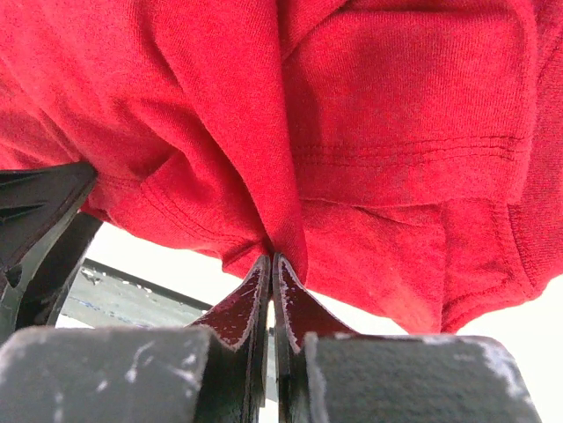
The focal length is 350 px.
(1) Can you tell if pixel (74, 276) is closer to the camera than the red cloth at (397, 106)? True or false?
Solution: False
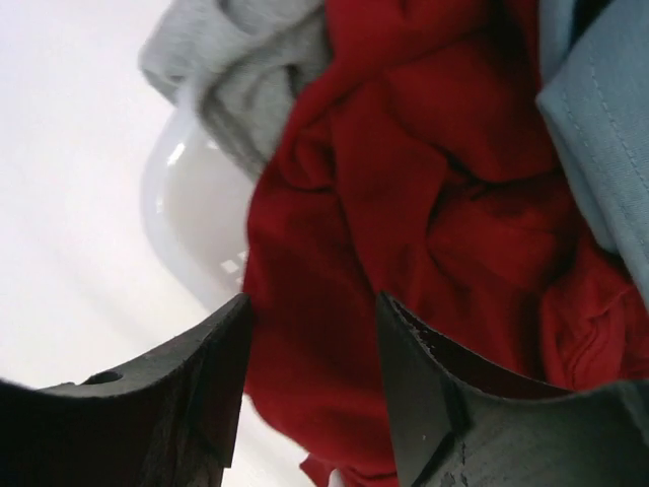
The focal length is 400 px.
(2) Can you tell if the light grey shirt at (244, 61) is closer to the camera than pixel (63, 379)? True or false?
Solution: True
